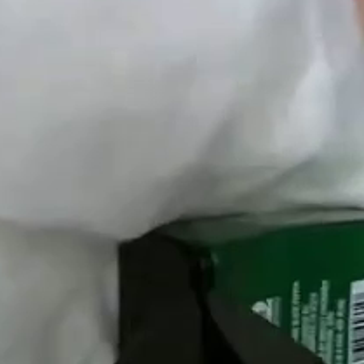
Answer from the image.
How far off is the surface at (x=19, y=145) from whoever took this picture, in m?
Somewhere near 0.102 m.
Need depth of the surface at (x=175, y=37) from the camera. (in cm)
About 11.9 cm.
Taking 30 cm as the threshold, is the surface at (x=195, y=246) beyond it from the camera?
No
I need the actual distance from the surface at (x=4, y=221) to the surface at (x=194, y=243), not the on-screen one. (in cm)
Estimated: 3.9 cm.
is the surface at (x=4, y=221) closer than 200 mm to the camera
Yes
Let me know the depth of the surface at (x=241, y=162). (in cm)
The depth is 13.4 cm.
